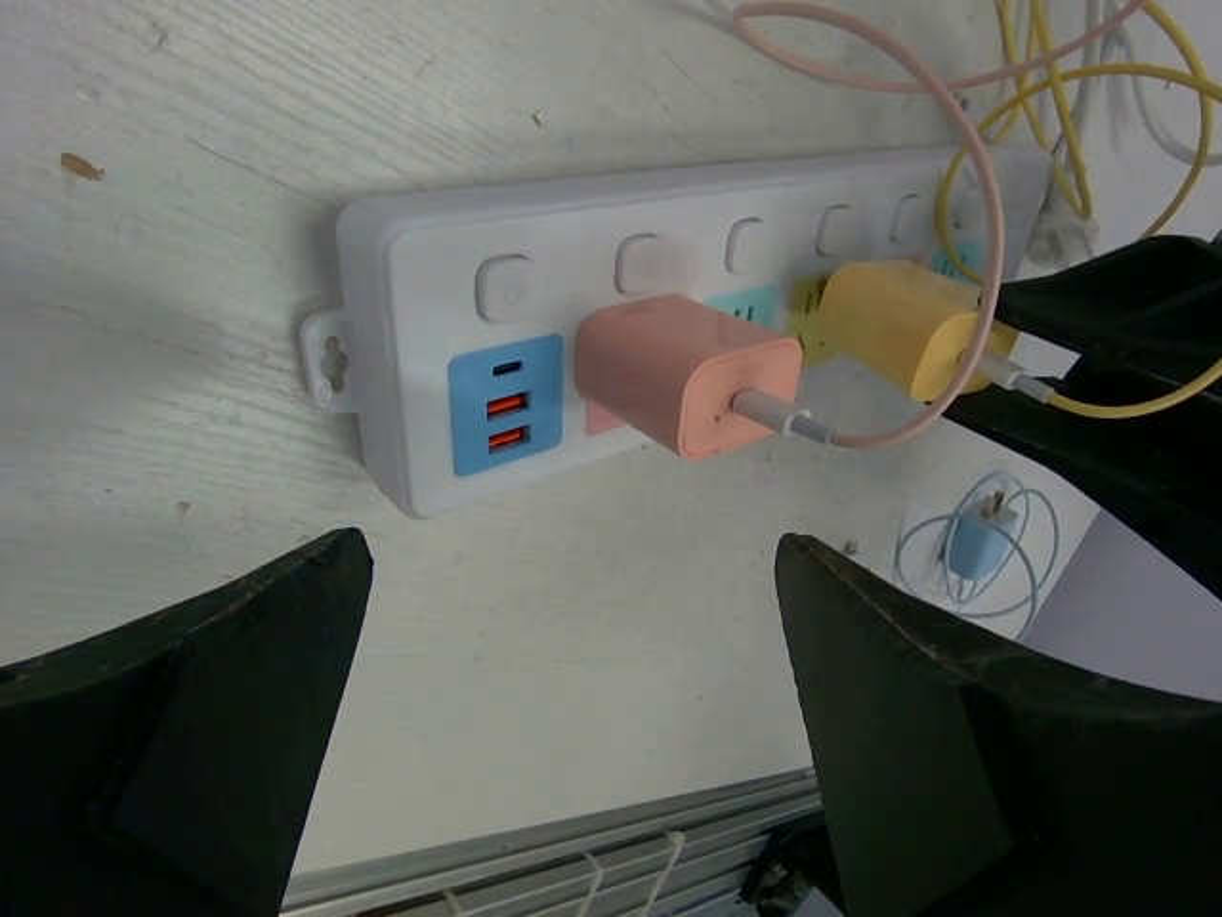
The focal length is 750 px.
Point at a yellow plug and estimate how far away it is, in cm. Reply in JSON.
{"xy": [898, 316], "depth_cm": 21.5}
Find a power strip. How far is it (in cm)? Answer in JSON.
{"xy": [472, 285], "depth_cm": 17.5}
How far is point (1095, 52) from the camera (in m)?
0.355
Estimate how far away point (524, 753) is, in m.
0.320
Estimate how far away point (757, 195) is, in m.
0.220
